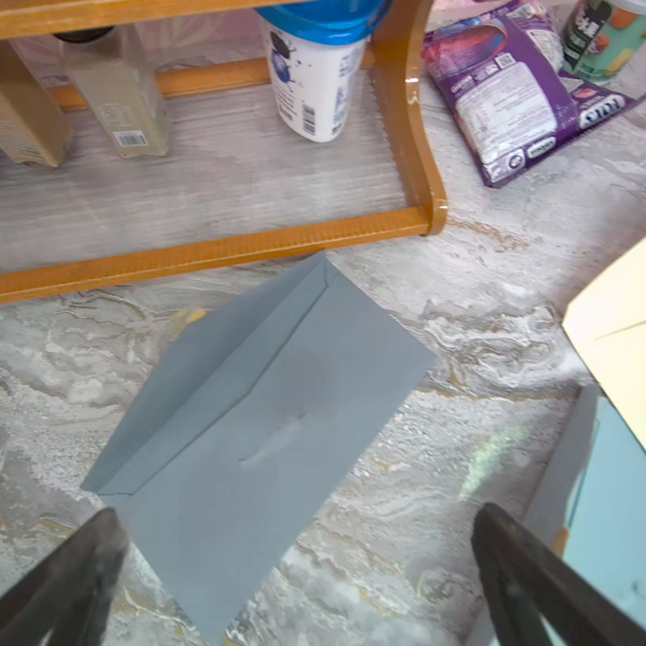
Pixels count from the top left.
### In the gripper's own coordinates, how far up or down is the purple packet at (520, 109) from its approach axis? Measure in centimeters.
9.7 cm up

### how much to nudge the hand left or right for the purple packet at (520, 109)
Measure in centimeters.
18.0 cm to the right

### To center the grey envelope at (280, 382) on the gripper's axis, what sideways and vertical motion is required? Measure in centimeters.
1.4 cm to the left; 6.6 cm down

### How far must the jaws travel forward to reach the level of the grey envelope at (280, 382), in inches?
5.8 in

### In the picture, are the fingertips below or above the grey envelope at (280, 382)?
Below

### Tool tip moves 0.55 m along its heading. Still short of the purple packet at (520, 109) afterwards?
No

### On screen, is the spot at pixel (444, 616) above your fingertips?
No

